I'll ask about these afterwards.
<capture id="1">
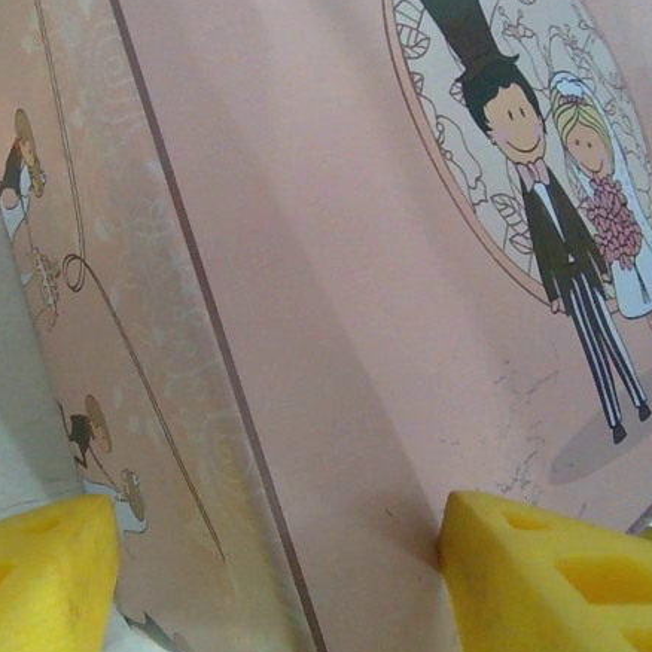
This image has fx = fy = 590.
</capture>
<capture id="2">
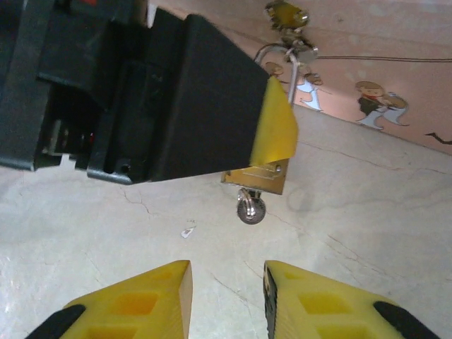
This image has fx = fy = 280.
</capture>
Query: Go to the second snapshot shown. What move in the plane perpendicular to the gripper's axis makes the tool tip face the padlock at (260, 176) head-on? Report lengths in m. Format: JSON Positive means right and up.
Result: {"right_m": 0.015, "up_m": 0.014}
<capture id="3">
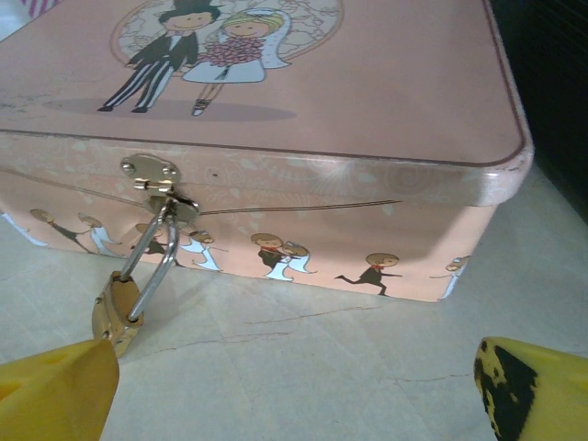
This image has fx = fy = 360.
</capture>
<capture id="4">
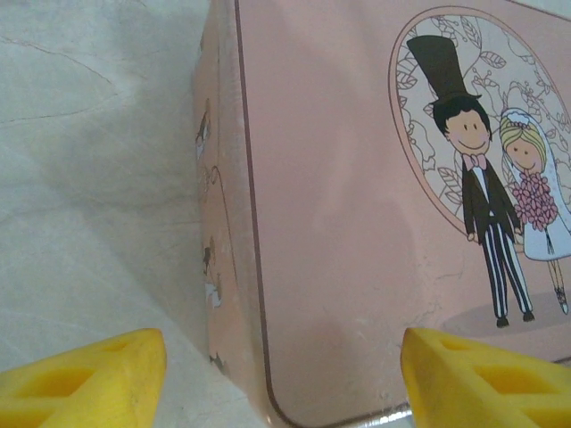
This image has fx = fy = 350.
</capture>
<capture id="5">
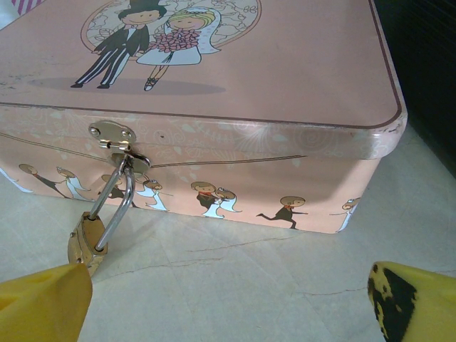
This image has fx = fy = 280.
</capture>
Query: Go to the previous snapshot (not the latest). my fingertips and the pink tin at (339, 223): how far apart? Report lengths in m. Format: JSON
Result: {"value_m": 0.041}
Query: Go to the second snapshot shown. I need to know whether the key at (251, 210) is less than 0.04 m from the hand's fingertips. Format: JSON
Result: {"value": false}
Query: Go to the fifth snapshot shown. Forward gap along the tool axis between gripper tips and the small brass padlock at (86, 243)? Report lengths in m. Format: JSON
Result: {"value_m": 0.050}
